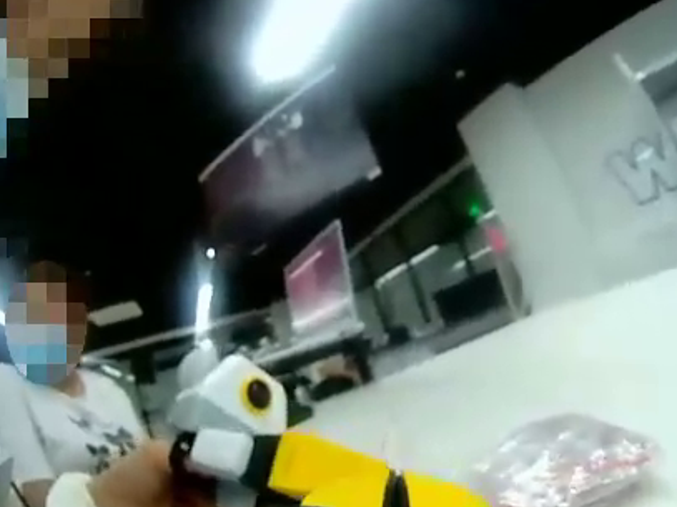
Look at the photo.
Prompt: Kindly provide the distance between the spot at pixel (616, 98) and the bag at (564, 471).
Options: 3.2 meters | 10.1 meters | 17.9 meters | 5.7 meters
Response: 3.2 meters

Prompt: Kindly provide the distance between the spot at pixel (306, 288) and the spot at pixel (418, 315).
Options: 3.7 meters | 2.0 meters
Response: 3.7 meters

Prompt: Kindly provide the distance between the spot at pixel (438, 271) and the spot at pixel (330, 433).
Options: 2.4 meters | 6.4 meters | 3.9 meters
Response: 3.9 meters

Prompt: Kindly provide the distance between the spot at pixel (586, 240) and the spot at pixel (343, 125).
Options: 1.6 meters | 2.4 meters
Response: 2.4 meters

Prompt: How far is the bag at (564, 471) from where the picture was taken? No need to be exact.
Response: 0.1 meters

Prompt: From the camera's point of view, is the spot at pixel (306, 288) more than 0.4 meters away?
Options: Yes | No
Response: Yes

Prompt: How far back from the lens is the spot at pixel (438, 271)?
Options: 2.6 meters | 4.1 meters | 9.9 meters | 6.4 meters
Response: 4.1 meters

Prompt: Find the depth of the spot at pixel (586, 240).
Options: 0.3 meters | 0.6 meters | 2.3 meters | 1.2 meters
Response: 2.3 meters

